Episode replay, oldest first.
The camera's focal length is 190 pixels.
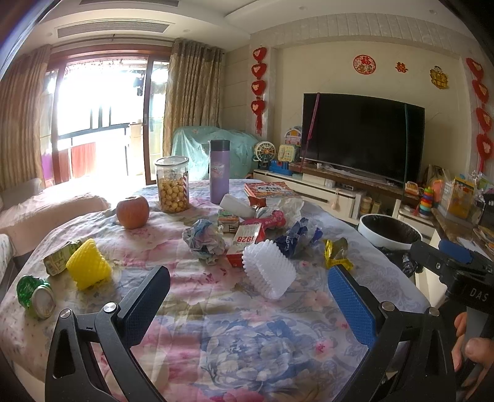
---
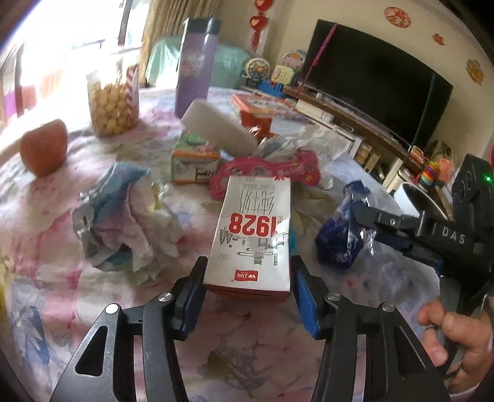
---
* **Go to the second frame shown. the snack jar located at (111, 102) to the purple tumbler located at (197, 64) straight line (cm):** 15.3
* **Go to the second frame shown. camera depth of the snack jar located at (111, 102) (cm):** 19.7
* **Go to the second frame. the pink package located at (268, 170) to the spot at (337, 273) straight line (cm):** 11.5
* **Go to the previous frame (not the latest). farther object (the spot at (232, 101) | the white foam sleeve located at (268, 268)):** spot at (232, 101)
